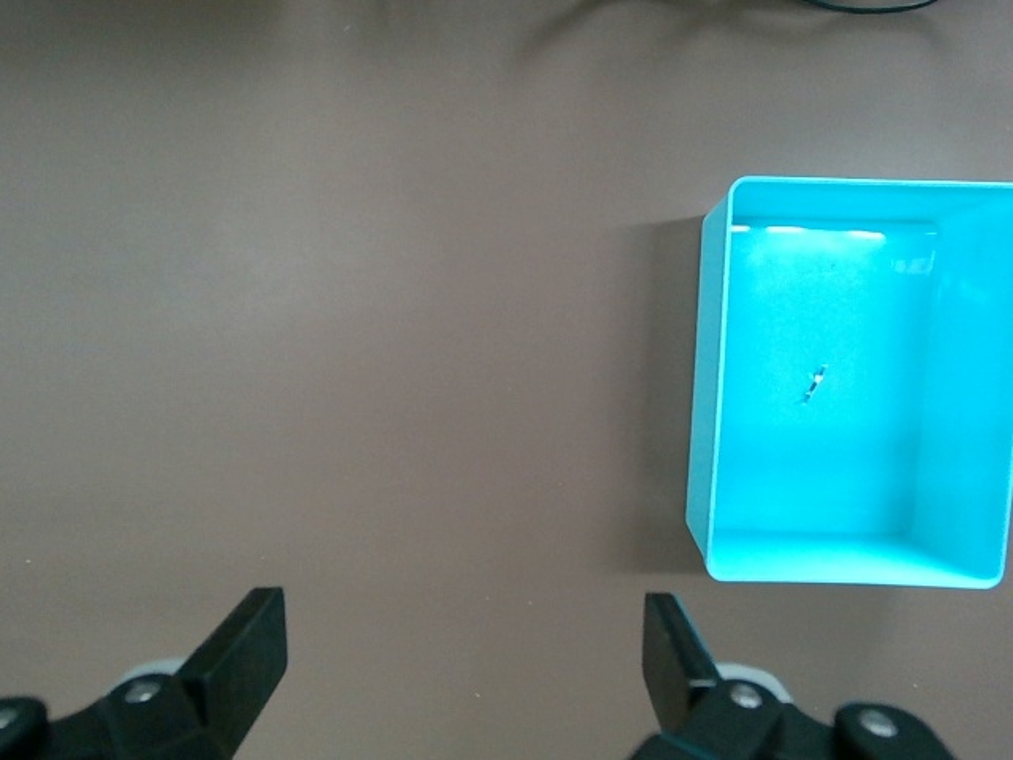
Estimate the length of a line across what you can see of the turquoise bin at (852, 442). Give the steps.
True span ≈ 32.0 cm
Edges: (846, 582), (858, 181)
Span in pixels = √((858 − 846)² + (582 − 181)²) = 401 px
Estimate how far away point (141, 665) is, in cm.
61.9
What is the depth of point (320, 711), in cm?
62.0
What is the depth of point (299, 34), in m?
0.563
